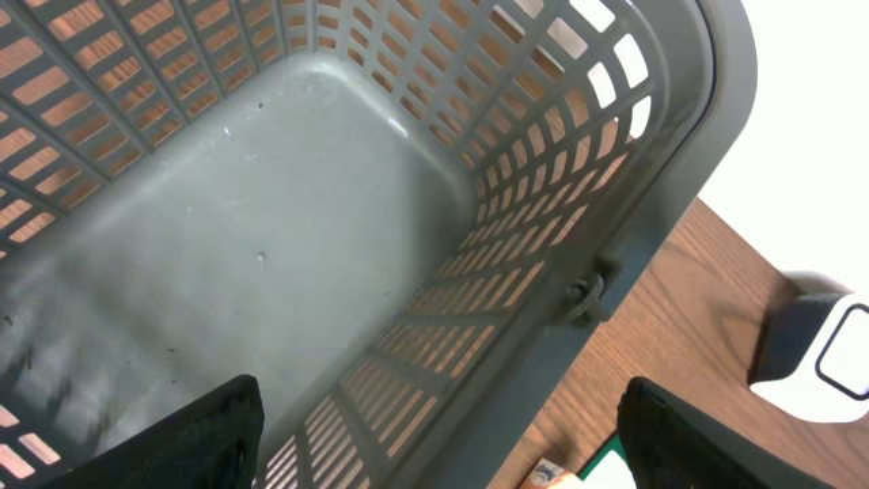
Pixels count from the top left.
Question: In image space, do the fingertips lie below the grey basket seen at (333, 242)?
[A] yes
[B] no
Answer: [A] yes

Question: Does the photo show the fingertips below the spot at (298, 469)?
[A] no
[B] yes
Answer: [A] no

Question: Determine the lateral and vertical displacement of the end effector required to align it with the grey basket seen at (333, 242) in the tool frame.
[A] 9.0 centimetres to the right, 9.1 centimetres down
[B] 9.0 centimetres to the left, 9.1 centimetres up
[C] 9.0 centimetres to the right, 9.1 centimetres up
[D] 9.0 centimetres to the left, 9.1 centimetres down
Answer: [D] 9.0 centimetres to the left, 9.1 centimetres down

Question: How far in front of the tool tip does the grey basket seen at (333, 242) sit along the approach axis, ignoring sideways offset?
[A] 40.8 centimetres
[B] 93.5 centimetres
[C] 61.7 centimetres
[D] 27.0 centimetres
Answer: [D] 27.0 centimetres

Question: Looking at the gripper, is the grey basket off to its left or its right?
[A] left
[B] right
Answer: [A] left

